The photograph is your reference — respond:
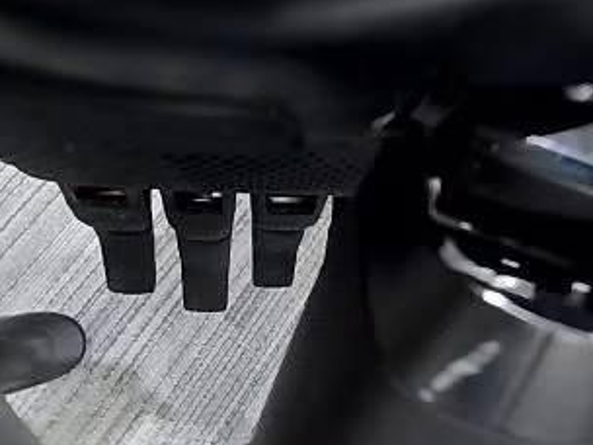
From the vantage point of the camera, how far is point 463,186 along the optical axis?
7.5 cm

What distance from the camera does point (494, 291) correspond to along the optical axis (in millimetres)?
70

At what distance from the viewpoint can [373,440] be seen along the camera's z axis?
0.250ft

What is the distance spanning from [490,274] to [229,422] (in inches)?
23.78

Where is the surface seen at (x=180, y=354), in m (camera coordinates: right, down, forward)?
(-0.126, 0.143, 0.621)

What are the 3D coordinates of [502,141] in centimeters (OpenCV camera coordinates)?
(2.4, -0.9, 7.2)

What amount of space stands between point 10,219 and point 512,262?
0.597 meters

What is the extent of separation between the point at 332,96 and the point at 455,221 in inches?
0.92

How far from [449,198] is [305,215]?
0.056 metres

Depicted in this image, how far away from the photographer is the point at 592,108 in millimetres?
69

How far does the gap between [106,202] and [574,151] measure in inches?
3.34

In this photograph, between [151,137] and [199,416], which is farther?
[199,416]

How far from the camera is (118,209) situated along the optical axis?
124 mm

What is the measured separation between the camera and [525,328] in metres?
0.068

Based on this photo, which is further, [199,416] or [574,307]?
[199,416]

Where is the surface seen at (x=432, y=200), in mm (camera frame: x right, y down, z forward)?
(17, -3, 75)

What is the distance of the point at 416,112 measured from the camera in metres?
0.071

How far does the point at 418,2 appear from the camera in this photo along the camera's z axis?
5.5 centimetres

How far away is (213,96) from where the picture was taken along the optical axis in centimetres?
6.4

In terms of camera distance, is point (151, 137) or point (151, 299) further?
point (151, 299)

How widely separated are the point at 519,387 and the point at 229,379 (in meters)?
0.598
